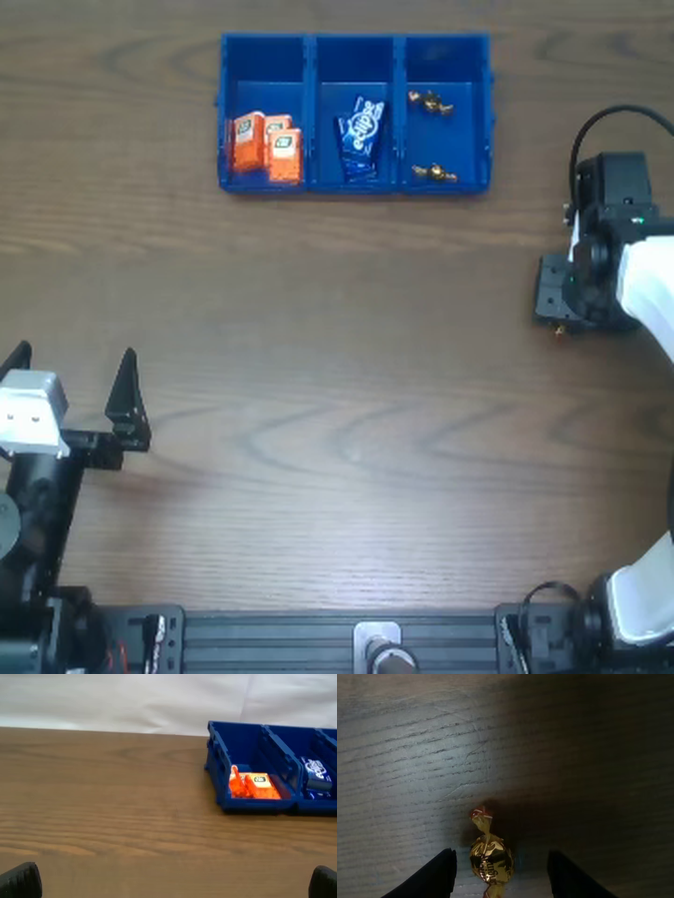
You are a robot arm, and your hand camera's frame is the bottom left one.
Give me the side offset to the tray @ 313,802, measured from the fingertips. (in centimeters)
18.1 cm to the right.

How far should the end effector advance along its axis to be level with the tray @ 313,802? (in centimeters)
About 26.9 cm.

